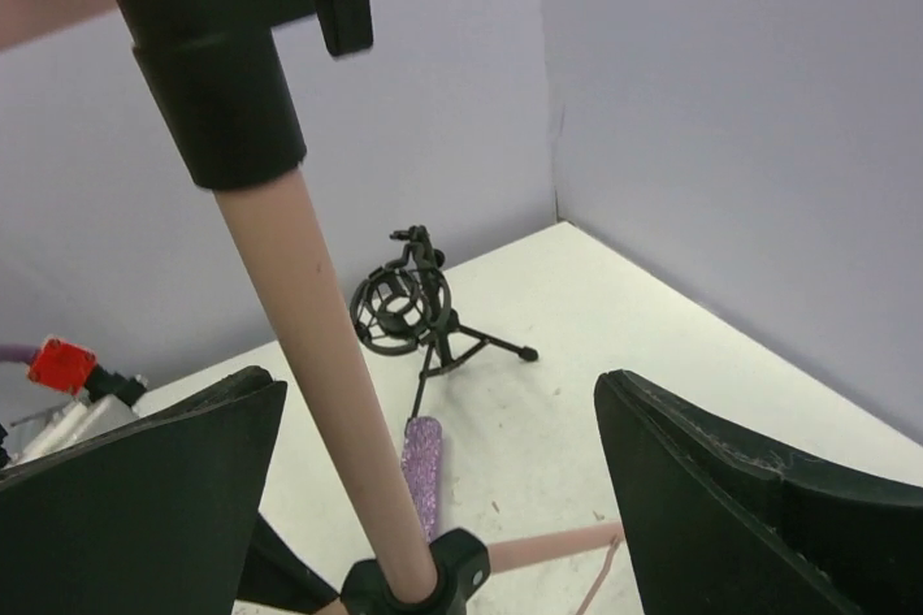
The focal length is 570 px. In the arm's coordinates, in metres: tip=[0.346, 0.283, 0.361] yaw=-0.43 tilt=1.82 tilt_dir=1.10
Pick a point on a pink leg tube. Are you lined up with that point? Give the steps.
Pink leg tube: pixel (269, 215)
Spot straight below the gripper: below the picture
Gap right in the picture ≈ -0.028 m
Gap up in the picture ≈ 0.000 m
Picture right, in the arm's axes = (cos(yaw), sin(yaw)) = (cos(-0.43), sin(-0.43)) = (0.909, -0.417)
Picture up, in the arm's axes = (-sin(yaw), cos(yaw)) = (0.417, 0.909)
Move = gap right × picture right + gap up × picture up = -0.028 × (0.909, -0.417) + 0.000 × (0.417, 0.909) = (-0.025, 0.012) m
Target = tip + move = (0.346, 0.283) + (-0.025, 0.012) = (0.321, 0.295) m
Distance to move = √((-0.025)² + 0.012²) = 0.028 m
Lined up (within 0.02 m)? 0.028 ≥ 0.02, so no
